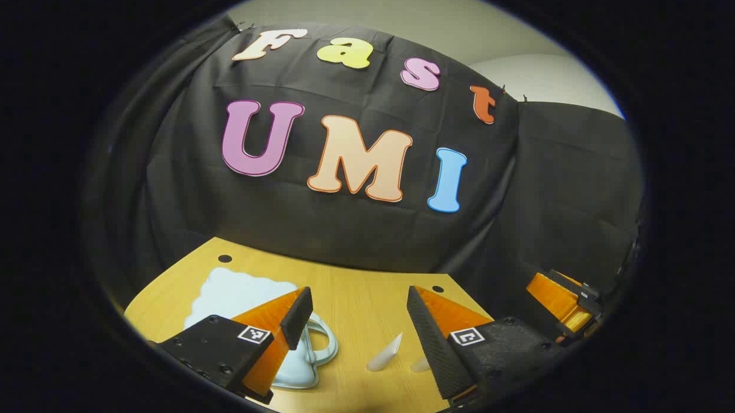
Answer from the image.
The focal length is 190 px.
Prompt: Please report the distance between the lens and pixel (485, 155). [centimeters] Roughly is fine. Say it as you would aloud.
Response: Seventy centimetres.

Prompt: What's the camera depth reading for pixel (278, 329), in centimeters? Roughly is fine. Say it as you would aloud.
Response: Seven centimetres.

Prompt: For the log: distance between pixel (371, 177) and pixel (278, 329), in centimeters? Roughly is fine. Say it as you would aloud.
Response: Sixty-two centimetres.

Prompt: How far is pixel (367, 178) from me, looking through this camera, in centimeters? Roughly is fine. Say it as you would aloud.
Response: Sixty-five centimetres.

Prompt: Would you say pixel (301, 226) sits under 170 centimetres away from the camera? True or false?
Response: True.

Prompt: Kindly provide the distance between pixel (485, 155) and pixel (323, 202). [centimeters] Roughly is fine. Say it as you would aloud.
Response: Seventy-three centimetres.

